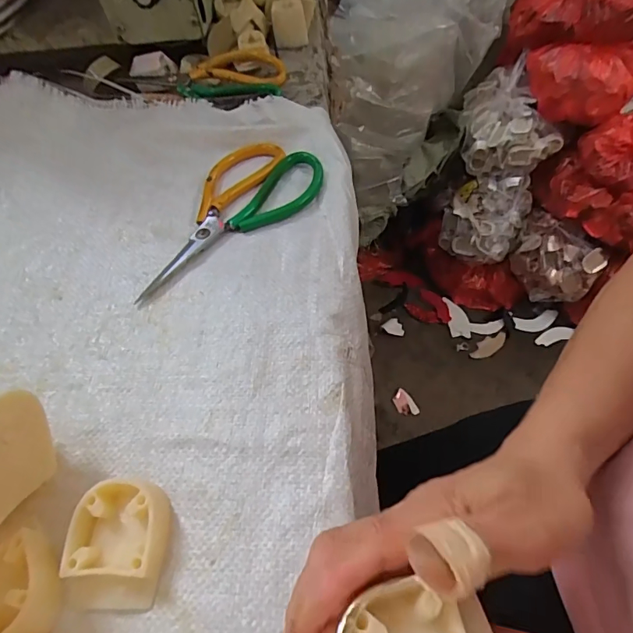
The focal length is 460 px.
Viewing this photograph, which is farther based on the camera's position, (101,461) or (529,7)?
(529,7)

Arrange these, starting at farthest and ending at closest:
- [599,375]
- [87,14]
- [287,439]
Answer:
[87,14], [287,439], [599,375]

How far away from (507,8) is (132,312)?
1167 millimetres

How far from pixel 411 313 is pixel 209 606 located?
0.98 meters

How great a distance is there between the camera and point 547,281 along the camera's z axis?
1.04m

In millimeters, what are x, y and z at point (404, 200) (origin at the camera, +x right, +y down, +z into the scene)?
(193, -255, 1015)

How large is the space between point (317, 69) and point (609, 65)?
0.72 meters

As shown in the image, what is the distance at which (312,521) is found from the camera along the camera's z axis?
25.2cm

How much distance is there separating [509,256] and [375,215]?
35.6 centimetres

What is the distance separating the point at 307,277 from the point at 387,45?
2.443 feet

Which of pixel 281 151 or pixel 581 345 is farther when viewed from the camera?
pixel 281 151

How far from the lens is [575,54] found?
909 millimetres

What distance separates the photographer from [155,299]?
1.151 feet

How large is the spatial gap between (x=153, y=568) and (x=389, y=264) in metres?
1.06

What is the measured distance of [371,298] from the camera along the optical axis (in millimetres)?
1218

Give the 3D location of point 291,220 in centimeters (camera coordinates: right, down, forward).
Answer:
(-2.1, -8.0, 38.1)

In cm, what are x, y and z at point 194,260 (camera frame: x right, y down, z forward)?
(-9.8, -4.5, 36.8)

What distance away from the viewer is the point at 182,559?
249 mm

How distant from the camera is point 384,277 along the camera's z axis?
4.026ft

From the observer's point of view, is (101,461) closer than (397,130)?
Yes

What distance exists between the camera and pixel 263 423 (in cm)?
28.7

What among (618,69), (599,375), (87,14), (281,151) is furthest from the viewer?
(618,69)

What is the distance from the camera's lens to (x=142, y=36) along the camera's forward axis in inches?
19.86
